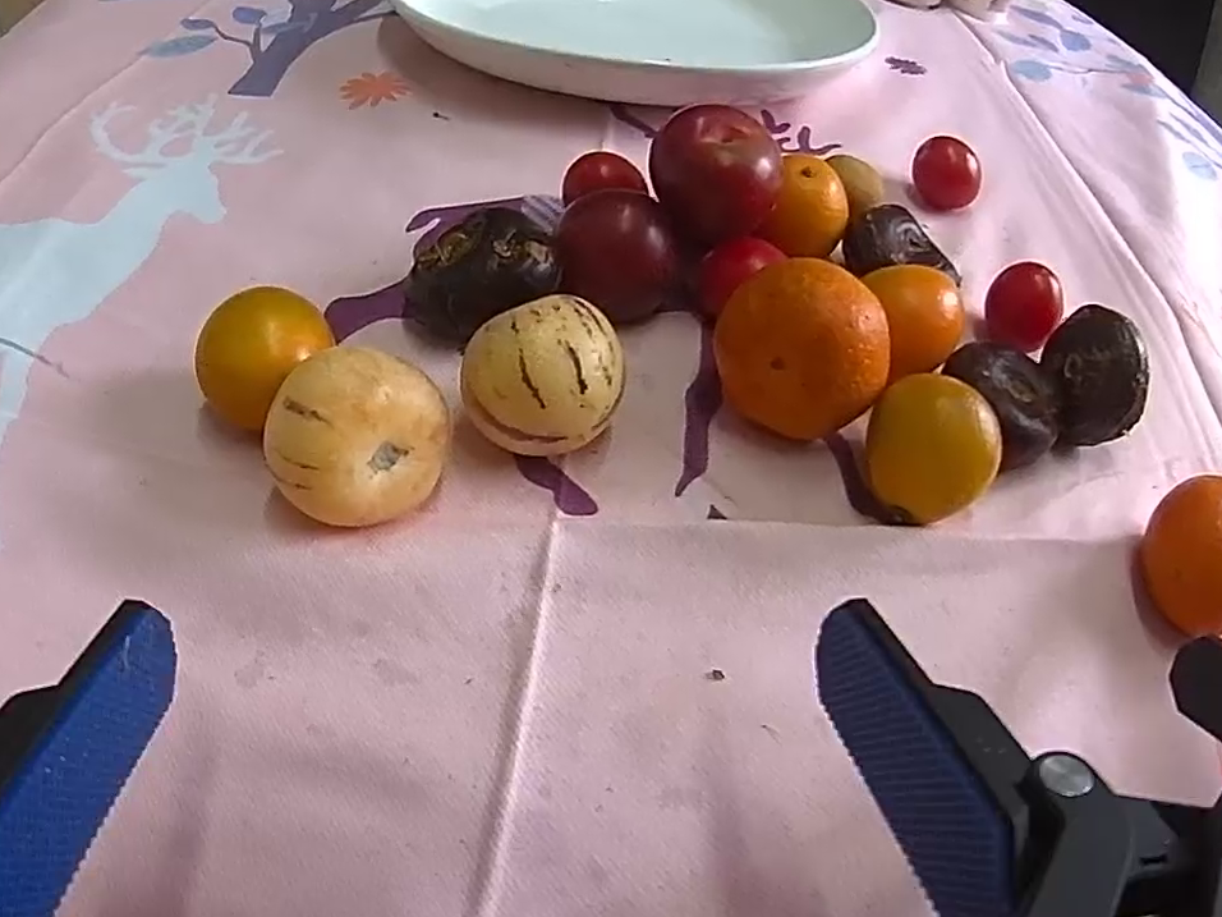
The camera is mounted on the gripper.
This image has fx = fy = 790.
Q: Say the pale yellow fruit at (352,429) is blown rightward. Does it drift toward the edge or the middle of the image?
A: the middle
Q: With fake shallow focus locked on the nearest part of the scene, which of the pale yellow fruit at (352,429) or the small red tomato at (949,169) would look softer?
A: the small red tomato
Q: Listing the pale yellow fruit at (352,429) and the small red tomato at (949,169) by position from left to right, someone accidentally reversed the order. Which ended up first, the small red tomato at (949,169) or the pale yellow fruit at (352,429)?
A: the small red tomato
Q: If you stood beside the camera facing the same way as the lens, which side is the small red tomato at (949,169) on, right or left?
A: right
